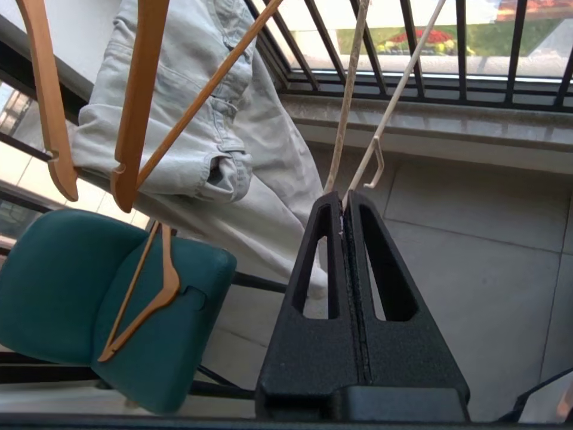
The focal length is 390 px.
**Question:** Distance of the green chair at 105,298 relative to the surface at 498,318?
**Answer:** about 1.200 meters

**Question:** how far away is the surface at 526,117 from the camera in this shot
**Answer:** about 1.089 meters

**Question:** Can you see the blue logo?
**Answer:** no

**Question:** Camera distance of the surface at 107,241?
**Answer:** about 1.128 meters

